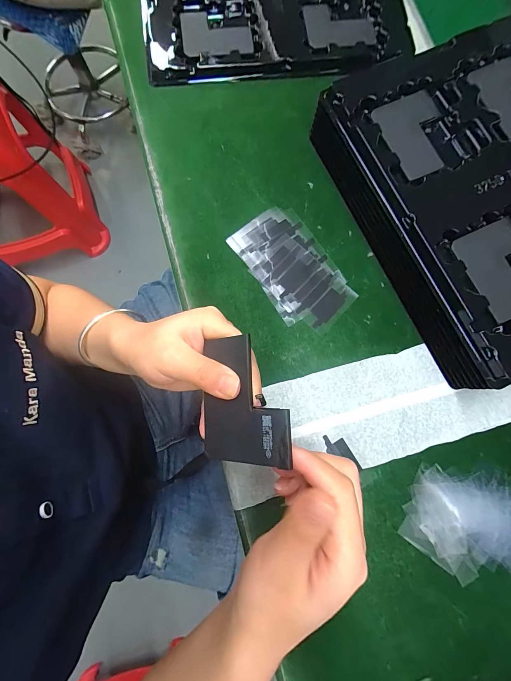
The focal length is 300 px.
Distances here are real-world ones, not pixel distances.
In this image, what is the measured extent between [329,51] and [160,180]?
9.31 inches

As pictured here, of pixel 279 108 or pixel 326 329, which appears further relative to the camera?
pixel 279 108

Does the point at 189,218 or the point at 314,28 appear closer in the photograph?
the point at 189,218

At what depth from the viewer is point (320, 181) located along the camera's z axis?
0.311 metres

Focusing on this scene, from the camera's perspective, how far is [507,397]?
0.899ft

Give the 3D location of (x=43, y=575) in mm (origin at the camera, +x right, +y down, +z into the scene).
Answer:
(-146, 162, 203)

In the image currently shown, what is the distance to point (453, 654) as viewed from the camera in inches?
9.30

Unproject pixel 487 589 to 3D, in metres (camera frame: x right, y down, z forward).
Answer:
(0.191, 0.206, 0.244)

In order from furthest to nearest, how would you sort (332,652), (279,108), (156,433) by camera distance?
1. (156,433)
2. (279,108)
3. (332,652)

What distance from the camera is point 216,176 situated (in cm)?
30.5

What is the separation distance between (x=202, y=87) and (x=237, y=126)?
63 mm

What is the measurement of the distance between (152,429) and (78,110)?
1.390 meters

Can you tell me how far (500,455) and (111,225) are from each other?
1600 mm

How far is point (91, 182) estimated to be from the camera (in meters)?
1.181

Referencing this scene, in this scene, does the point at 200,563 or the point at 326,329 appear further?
the point at 200,563

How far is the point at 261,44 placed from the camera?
0.321m

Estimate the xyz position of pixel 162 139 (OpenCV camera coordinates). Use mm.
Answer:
(-97, -211, 310)

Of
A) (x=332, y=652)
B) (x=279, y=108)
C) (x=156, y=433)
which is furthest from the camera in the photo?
(x=156, y=433)

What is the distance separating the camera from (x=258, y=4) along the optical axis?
329mm

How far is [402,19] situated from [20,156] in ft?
2.887

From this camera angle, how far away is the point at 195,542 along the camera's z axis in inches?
17.50

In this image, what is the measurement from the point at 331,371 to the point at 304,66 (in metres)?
0.340

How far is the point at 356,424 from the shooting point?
266 mm
